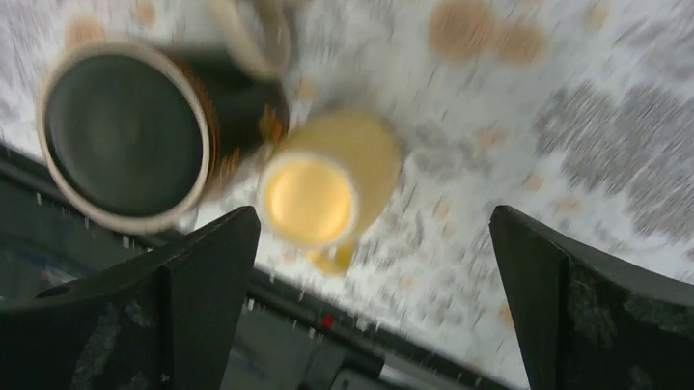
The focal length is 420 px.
<question>Would the gripper's fingertips need to travel more than 0.3 meters in a straight line to reach the handle located at (263, 64)? Reply YES or NO.</question>
<answer>NO</answer>
<question>Compared with the handle located at (263, 64), which side is the mug located at (154, 114) on in the image, left or right?</question>
<answer>Left</answer>
<question>Does a forward move of 0.039 meters take the gripper's fingertips past the mug located at (154, 114)? Reply YES or NO.</question>
<answer>NO</answer>
